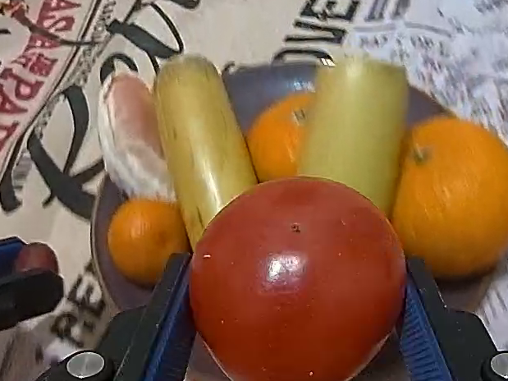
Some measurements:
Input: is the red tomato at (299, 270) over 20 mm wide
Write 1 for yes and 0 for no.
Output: 1
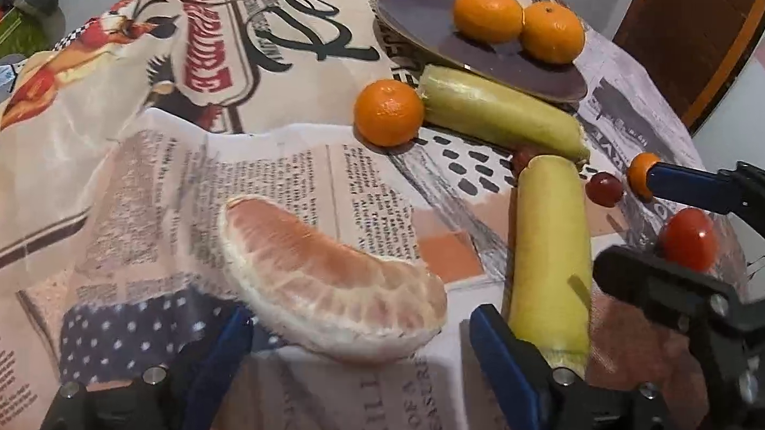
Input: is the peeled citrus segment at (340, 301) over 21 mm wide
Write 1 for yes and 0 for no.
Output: 1
